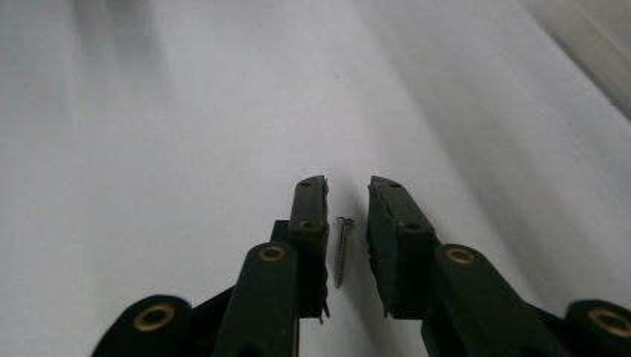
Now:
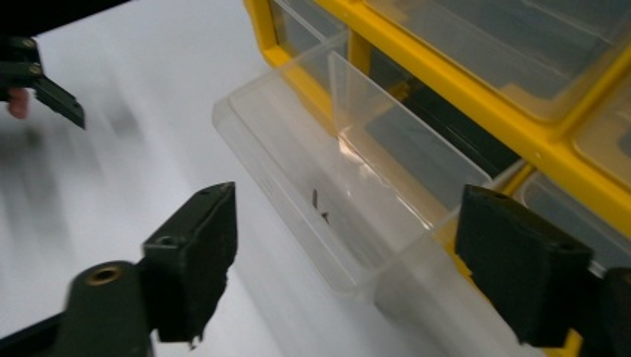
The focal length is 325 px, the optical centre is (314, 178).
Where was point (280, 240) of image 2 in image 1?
[537, 115]
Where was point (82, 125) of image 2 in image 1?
out of view
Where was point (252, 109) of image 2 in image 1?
out of view
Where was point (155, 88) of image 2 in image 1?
out of view
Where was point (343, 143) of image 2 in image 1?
out of view
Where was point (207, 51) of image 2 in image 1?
out of view
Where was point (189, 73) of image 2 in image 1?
out of view
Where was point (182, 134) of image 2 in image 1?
out of view
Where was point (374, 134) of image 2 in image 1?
out of view
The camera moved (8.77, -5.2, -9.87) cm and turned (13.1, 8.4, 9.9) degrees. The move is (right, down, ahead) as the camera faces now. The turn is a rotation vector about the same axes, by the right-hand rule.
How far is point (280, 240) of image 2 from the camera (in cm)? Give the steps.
In image 1: (537, 115)
Lens distortion: small
Corrected for the turn = (537, 115) rotated by (-13.1, -8.4, -9.9) degrees = (462, 162)
Disparity in x = 462 − 280 = 182 px
Pixels from centre = 462 − 314 = 148 px
Depth = (focal length × move right − pixels from centre × move ahead) / disparity = (325 × 8.77 − 148 × (-9.87)) / 182 = (2850.25 − (-1460.76)) / 182 = 4311.01 / 182 = 23.7 cm
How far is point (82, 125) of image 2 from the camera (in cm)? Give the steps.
In image 1: out of view, so can't triangulate
Depth ≈ 25.9 cm
